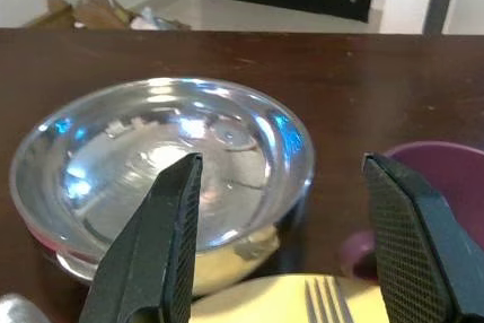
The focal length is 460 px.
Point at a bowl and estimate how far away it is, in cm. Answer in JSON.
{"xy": [86, 167], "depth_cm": 29.0}
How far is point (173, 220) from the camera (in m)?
0.08
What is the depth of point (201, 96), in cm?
33.5
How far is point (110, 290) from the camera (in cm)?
6.8
